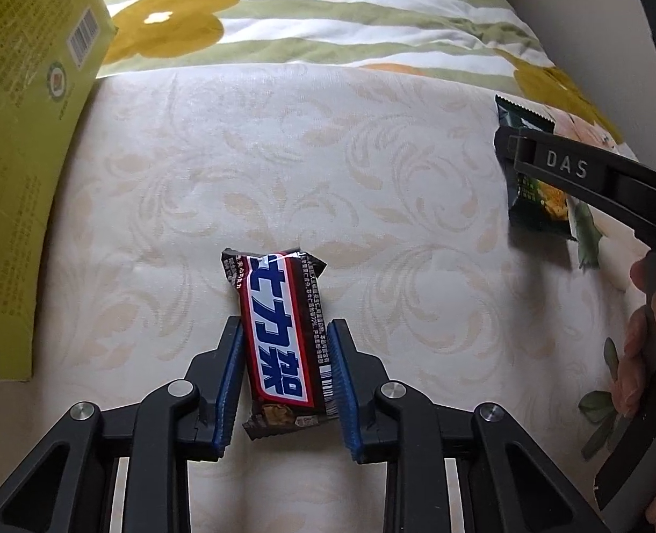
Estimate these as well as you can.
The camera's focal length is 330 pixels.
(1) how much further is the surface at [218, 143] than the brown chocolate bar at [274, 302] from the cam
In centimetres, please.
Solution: 4.5 cm
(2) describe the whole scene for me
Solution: a pale cloth with a leafy swirl pattern covers most of the view, and a dark-wrapped bar with a white, red and blue label lies on it between two black jaws with blue pads. a yellow-green box stands at the left, while at the right someone's hand is by a black tool and a small dark green packet. behind it all is a striped fabric with big flowers.
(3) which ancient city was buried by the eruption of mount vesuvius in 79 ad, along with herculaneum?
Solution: pompeii was buried by that eruption.
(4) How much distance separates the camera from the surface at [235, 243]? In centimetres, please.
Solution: 14.3 cm
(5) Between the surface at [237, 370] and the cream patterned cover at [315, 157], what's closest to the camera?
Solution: The surface at [237, 370]
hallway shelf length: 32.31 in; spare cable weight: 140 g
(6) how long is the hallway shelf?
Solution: the hallway shelf is 32.31 in long.
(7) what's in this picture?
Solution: a wrapped snack bar sits between two black gripper jaws on a pale patterned cloth, with another packet being held by a second tool at the right.
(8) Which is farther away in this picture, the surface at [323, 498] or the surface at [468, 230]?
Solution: The surface at [468, 230]
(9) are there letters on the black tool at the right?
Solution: yes, there are
